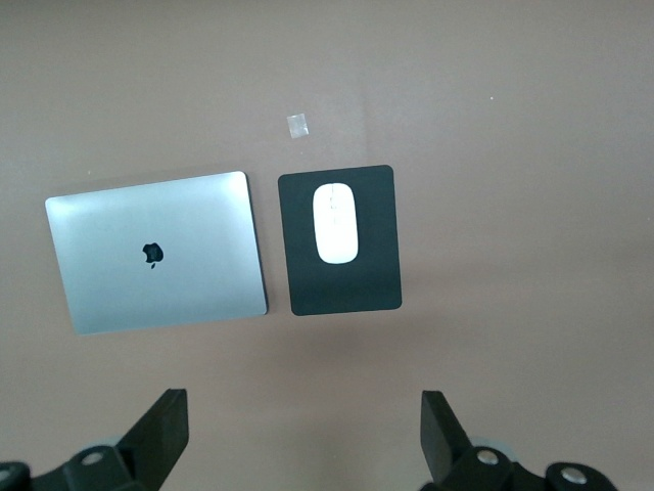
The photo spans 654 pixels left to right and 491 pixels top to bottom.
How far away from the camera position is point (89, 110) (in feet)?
1.84

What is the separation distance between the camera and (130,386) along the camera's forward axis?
62.4cm

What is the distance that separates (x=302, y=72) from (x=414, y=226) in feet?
0.86

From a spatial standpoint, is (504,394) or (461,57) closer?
(461,57)

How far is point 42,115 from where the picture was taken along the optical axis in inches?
22.30

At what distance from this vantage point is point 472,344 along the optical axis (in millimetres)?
584

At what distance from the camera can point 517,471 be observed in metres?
0.10

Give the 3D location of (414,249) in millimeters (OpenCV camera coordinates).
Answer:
(120, -1, 568)

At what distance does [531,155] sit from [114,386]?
71.4 cm

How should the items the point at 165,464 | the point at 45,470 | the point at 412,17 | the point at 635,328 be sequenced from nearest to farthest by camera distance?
the point at 165,464, the point at 412,17, the point at 635,328, the point at 45,470

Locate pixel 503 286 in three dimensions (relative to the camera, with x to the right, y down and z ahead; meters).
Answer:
(0.250, 0.053, 0.569)

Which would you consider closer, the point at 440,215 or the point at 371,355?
the point at 440,215

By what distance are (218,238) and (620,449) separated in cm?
68.1

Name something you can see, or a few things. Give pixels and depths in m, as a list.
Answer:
- closed silver laptop (156, 252): 0.576 m
- white mouse (335, 223): 0.566 m

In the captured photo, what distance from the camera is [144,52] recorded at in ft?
1.79

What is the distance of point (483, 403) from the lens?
59.7 centimetres

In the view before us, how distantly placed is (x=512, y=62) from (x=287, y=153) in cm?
32.5

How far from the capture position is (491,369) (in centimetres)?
58.9
